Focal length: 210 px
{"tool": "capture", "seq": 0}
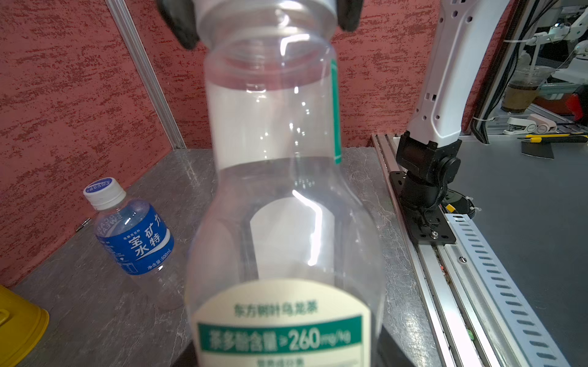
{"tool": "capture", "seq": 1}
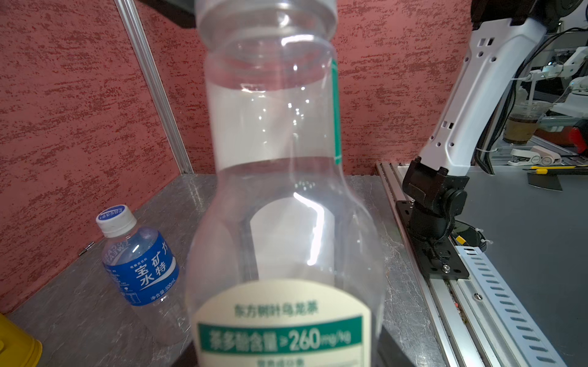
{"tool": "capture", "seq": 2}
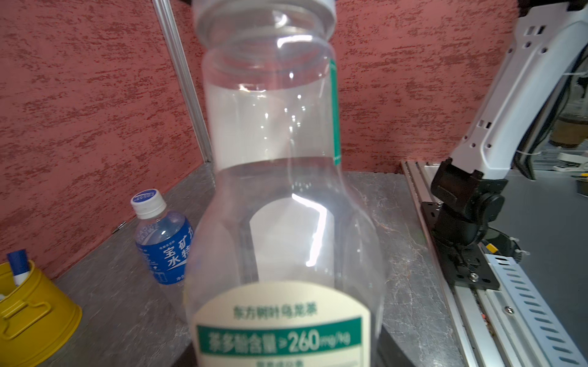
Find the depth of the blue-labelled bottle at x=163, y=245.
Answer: About 25 centimetres.
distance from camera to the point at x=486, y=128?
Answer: About 29 centimetres.
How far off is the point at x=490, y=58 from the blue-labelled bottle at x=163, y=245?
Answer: About 77 centimetres.
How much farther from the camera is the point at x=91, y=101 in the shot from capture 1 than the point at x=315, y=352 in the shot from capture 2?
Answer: 47 centimetres.
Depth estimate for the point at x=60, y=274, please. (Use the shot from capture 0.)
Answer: About 39 centimetres.
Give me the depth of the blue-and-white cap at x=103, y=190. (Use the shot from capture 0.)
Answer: About 22 centimetres.
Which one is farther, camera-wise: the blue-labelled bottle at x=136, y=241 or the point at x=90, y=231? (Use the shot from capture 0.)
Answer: The point at x=90, y=231.
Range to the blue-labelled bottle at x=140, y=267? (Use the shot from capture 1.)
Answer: About 24 centimetres.
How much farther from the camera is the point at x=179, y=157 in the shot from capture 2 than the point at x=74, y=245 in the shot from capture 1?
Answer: 24 centimetres.
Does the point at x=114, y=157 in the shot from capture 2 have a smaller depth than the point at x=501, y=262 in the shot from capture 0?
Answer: No.
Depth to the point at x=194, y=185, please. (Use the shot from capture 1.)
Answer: About 70 centimetres.
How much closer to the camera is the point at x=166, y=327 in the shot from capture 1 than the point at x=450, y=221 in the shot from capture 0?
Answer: 11 centimetres.
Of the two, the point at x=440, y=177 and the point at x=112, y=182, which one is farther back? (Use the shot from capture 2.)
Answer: The point at x=112, y=182.
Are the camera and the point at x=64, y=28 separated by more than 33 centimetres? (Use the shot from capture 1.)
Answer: Yes.
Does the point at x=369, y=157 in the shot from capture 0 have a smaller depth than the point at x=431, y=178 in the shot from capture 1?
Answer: No.
